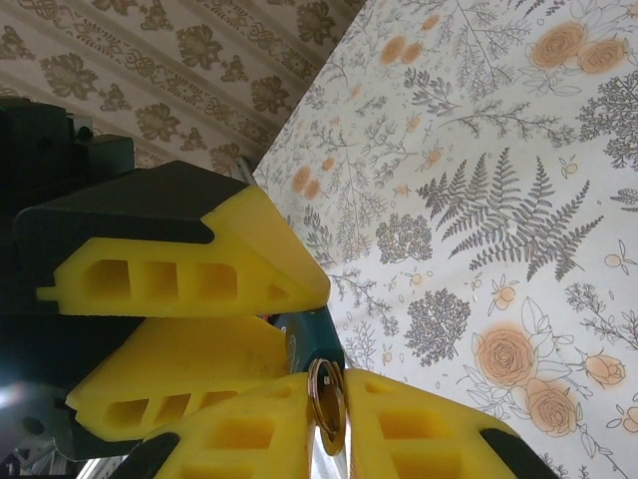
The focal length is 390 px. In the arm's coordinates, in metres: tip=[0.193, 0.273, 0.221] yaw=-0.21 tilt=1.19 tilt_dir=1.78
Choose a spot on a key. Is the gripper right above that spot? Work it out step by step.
Key: at (327, 409)
Going straight down, the gripper lands at: (596, 439)
Offset right in the image ≈ 0.005 m (measured parallel to the ground, though from here the point appears left of the landing spot)
Offset up in the image ≈ -0.006 m (measured parallel to the ground, though from here the point appears above the landing spot)
Image right, in the arm's axes = (cos(yaw), sin(yaw)) = (cos(-0.21), sin(-0.21)) = (0.978, -0.208)
Image up, in the arm's axes = (-sin(yaw), cos(yaw)) = (0.208, 0.978)
Move = offset right · image right + offset up · image up = 0.005 · (0.978, -0.208) + (-0.006) · (0.208, 0.978) = (0.004, -0.007) m
Goal = tip + move = (0.193, 0.273) + (0.004, -0.007) = (0.197, 0.266) m
Distance to move = √(0.004² + (-0.007)²) = 0.008 m
Lined up (within 0.02 m)? 0.008 < 0.02, so yes
